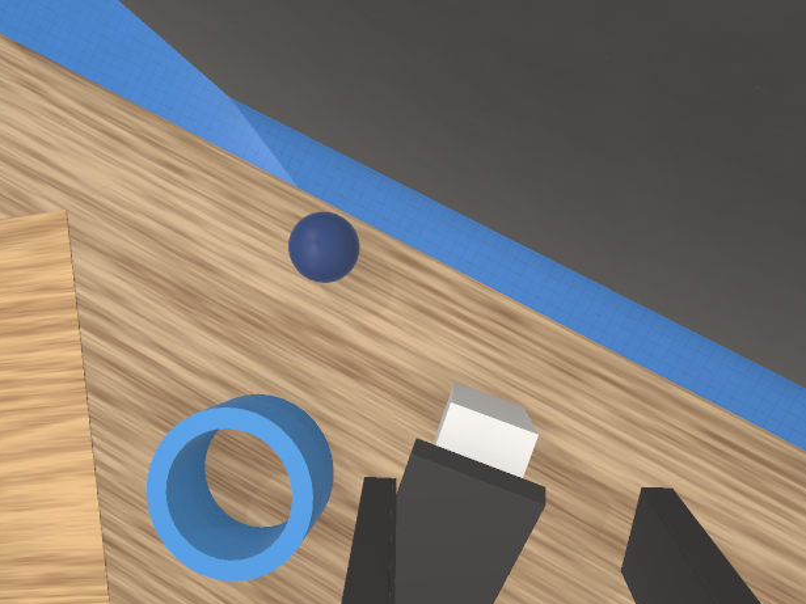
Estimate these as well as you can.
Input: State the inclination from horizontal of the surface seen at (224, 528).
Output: 90°
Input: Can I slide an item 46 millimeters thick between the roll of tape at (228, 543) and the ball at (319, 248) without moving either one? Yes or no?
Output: yes
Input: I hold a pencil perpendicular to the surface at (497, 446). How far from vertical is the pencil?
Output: 0°
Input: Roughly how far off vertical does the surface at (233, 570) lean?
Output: 90°
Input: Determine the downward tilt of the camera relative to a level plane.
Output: 83°
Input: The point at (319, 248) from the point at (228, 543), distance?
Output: 188 millimeters
